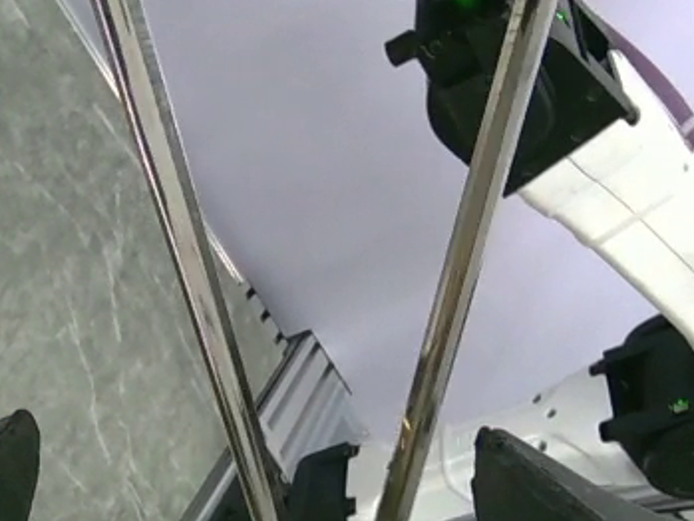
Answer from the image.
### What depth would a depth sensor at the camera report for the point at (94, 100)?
About 0.704 m.

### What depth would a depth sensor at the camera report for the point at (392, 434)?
About 0.914 m.

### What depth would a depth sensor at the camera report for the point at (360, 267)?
About 0.824 m.

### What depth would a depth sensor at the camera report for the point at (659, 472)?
About 0.422 m.

